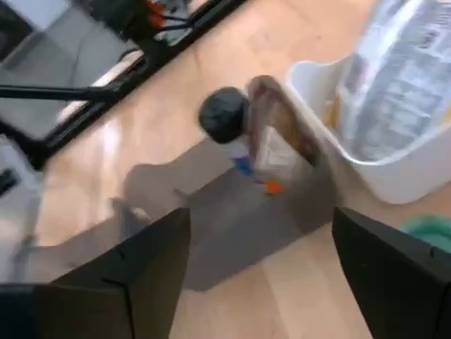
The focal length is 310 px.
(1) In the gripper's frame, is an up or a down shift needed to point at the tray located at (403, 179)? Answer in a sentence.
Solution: For pointing at the tray located at (403, 179), the required vertical shift in the end effector's frame is down.
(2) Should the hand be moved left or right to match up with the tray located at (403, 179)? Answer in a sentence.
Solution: Horizontally, the tray located at (403, 179) is offset from the gripper to the right.
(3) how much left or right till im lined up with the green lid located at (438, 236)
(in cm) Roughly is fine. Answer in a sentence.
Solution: The sideways correction needed to align the end effector with the green lid located at (438, 236) is 8 cm to the right.
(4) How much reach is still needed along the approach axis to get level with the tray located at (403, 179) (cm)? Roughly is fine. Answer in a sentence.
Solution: The remaining forward travel before the fingers are even with the tray located at (403, 179) is 10 cm.
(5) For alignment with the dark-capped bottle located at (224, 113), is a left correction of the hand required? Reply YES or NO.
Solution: YES
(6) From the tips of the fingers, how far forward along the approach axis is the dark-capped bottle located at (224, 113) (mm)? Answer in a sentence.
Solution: The approach-axis offset between the TCP and the dark-capped bottle located at (224, 113) is 155 mm.
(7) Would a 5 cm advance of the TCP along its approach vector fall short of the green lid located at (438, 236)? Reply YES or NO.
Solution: NO
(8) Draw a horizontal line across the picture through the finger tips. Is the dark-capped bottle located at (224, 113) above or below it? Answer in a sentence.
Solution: In the picture, the dark-capped bottle located at (224, 113) is above the finger tips.
